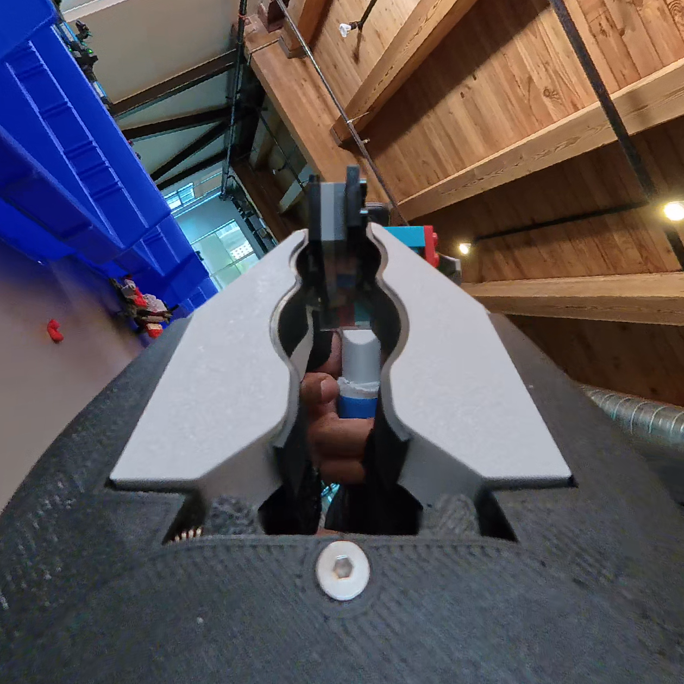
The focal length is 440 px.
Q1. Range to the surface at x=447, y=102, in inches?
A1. It's roughly 138.7 in from the lens.

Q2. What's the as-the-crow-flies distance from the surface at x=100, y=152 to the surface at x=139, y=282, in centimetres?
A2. Roughly 21.1 cm in a straight line.

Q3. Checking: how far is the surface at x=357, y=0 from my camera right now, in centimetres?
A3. About 364.1 cm from the camera.

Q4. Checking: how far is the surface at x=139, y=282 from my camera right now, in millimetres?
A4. 552 mm from the camera.

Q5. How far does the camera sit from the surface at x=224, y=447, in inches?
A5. Roughly 2.8 in.

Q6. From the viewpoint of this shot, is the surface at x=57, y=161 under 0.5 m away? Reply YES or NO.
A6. YES

